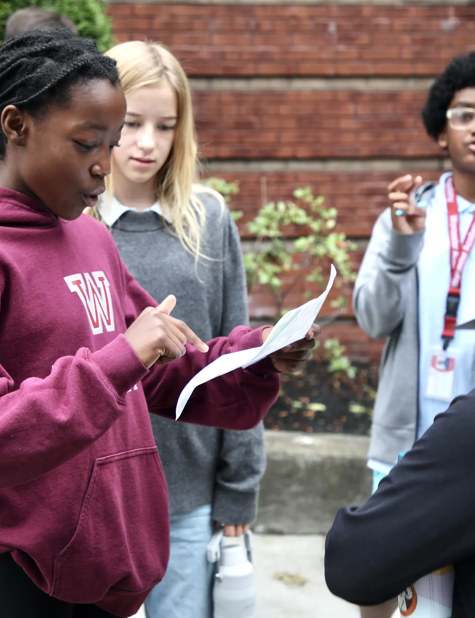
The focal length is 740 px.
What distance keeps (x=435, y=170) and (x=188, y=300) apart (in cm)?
386

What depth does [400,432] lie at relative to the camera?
240 centimetres

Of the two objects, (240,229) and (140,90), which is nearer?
(140,90)

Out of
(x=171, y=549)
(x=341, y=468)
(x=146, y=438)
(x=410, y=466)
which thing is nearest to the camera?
(x=410, y=466)

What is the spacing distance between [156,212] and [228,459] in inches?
29.9

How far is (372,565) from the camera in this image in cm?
118

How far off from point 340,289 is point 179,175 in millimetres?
3262

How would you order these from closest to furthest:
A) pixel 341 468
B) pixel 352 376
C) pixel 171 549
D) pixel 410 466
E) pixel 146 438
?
1. pixel 410 466
2. pixel 146 438
3. pixel 171 549
4. pixel 341 468
5. pixel 352 376

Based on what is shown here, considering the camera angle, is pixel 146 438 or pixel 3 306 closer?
pixel 3 306

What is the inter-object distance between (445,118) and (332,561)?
1957mm

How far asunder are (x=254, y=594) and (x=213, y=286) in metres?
0.93

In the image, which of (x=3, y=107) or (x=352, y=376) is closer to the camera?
(x=3, y=107)

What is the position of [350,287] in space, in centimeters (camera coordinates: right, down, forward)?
(83, -15, 544)

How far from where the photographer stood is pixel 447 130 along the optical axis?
2.64m

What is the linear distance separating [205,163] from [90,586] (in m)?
4.30

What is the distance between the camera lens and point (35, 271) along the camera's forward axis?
1.38 meters

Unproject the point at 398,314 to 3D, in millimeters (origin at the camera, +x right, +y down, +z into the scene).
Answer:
(529, 18, 2441)

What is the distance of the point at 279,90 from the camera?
531cm

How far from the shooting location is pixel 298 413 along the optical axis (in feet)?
15.6

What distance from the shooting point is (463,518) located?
111 centimetres

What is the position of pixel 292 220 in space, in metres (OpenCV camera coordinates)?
(0.37, -0.60, 5.00)

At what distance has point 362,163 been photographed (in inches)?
215

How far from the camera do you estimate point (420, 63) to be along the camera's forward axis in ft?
17.4
